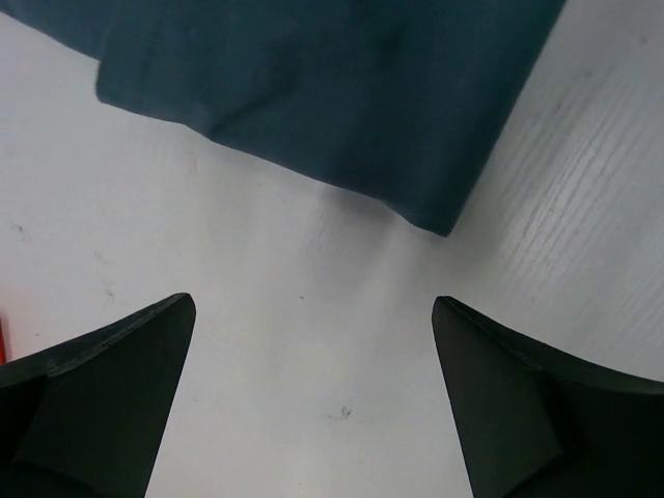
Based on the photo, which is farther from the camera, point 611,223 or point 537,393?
point 611,223

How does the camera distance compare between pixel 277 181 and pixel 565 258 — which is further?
pixel 277 181

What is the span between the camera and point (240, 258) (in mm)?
251

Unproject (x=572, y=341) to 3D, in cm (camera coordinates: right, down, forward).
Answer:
(12.6, 4.4, 20.6)

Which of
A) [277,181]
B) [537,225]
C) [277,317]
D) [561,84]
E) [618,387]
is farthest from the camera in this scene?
[277,317]

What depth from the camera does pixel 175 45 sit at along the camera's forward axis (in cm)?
18.4

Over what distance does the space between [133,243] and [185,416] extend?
0.472 feet

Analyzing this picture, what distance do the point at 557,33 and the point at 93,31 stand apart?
0.739 ft

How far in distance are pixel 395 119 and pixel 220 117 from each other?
82 mm

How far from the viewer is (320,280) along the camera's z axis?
239 mm

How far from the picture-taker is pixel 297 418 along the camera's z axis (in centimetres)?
28.2

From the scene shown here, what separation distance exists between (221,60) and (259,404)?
8.69 inches

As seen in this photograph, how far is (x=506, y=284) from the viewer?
0.207m

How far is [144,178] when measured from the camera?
25.2 cm

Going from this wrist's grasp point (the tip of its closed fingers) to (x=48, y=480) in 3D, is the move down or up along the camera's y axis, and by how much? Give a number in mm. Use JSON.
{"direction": "down", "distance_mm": 25}

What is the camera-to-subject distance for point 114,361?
9.5cm

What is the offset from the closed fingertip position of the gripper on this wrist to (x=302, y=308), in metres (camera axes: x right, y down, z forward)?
(-0.010, 0.016, 0.100)

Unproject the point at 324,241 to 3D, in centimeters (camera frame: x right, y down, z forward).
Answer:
(-0.2, -0.8, 22.9)

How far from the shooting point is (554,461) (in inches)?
2.74

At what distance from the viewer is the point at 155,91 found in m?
0.190

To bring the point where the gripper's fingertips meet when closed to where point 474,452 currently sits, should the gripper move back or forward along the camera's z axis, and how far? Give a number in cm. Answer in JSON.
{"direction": "back", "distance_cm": 4.2}

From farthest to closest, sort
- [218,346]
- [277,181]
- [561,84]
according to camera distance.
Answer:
1. [218,346]
2. [277,181]
3. [561,84]

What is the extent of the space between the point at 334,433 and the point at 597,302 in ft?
0.589

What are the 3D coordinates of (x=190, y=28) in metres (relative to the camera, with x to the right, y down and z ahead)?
(-0.062, -0.103, 0.182)

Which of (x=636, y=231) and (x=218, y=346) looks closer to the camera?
(x=636, y=231)

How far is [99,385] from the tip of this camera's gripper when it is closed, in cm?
7.6

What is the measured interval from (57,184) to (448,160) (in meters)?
0.258
